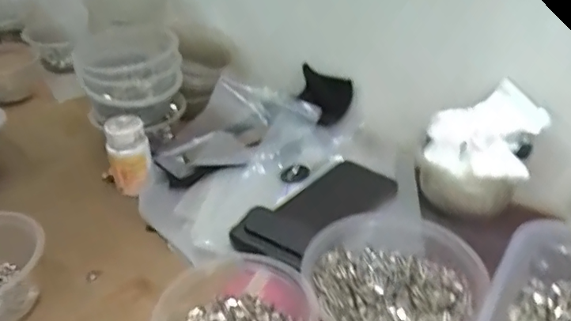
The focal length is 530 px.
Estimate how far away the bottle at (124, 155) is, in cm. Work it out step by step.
Endpoints: (124, 114), (133, 196)
Actual size ≈ 9.2 cm
Size in pixels = √((133 − 124)² + (196 − 114)²) = 82 px
Distance from the camera = focal length × actual size / size in pixels = 530 × 9.2 / 82 = 59.5 cm
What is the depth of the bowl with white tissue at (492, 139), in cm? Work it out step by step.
Endpoints: (523, 92), (433, 205)
Actual size ≈ 15.2 cm
Size in pixels = √((523 − 433)² + (205 − 92)²) = 144 px
Distance from the camera = focal length × actual size / size in pixels = 530 × 15.2 / 144 = 55.9 cm
